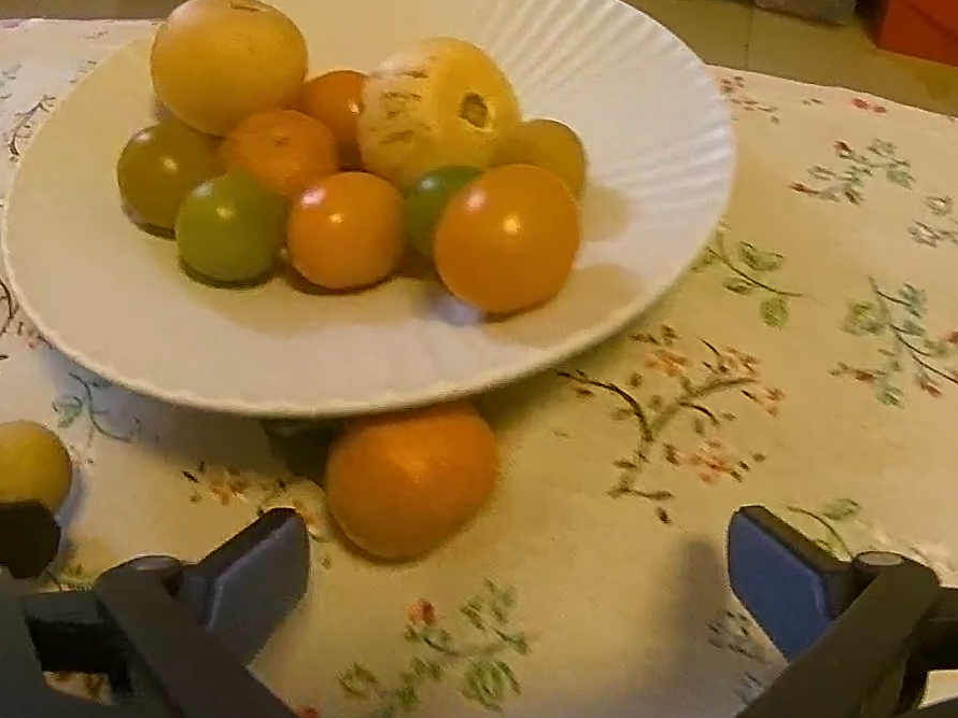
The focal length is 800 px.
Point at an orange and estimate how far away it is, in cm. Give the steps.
Pixel: (407, 479)
Endpoints: (327, 499), (498, 470)
Span in pixels = sqrt((498 - 327)**2 + (499 - 470)**2) = 173 px
Physical span ~ 3.6 cm
Depth = focal length * physical span / span in pixels = 800 * 3.6 / 173 = 16.6 cm
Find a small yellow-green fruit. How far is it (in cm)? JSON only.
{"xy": [18, 460], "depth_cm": 15.8}
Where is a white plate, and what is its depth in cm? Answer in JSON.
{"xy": [108, 295], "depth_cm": 18.4}
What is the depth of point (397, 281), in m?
0.214
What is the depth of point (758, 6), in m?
1.013
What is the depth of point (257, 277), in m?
0.213
